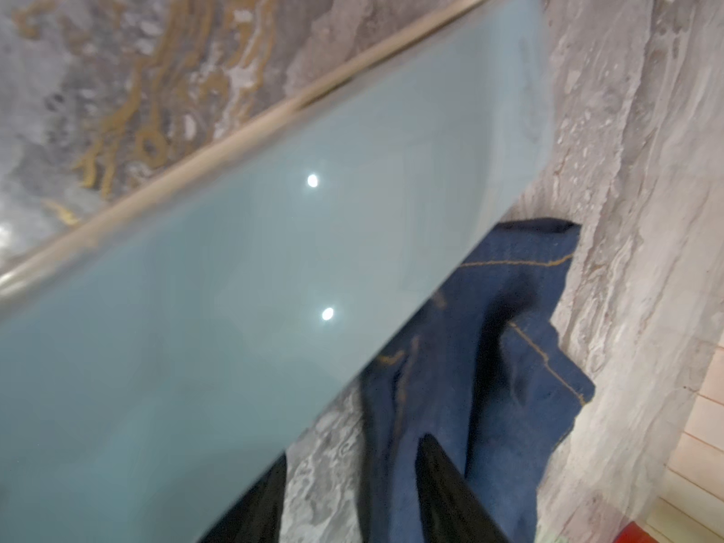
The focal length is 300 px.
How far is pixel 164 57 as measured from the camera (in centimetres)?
6.9

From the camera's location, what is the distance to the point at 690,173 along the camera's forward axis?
0.22m

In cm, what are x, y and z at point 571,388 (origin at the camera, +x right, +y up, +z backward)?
(12.8, -6.8, -19.0)

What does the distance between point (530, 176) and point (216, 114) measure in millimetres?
127

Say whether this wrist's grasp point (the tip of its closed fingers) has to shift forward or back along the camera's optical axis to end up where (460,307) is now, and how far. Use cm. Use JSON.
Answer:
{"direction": "forward", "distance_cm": 3.7}

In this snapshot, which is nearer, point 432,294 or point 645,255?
point 432,294

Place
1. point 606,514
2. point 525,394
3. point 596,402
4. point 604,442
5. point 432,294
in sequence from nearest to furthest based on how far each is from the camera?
point 432,294 → point 525,394 → point 596,402 → point 604,442 → point 606,514

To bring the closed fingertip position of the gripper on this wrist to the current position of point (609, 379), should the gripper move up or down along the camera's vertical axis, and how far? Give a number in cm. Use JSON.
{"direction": "down", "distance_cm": 2.9}

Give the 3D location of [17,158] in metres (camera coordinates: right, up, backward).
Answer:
(-0.072, 0.022, -0.061)

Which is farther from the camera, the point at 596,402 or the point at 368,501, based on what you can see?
the point at 596,402

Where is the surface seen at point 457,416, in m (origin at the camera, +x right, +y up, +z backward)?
(0.044, -0.063, -0.141)

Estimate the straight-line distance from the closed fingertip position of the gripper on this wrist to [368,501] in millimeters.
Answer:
74

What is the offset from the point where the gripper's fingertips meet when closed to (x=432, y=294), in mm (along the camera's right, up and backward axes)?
(31, 44, -28)

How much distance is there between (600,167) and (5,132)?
22.3 centimetres

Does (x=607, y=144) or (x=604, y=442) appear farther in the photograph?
(x=604, y=442)

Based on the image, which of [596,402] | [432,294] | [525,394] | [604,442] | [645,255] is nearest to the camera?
[432,294]

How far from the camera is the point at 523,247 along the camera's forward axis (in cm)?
13.8

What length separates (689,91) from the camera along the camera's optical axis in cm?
18.6

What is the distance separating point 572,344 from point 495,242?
0.12m

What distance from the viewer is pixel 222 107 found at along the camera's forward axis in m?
0.08

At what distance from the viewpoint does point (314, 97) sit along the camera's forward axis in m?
0.09

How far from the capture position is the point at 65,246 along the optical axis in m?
0.06

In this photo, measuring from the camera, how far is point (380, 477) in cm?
13.1

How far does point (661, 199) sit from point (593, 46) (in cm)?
12.8

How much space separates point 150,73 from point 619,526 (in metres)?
0.64

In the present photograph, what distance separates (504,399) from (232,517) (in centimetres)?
12.0

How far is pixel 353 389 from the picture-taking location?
122 millimetres
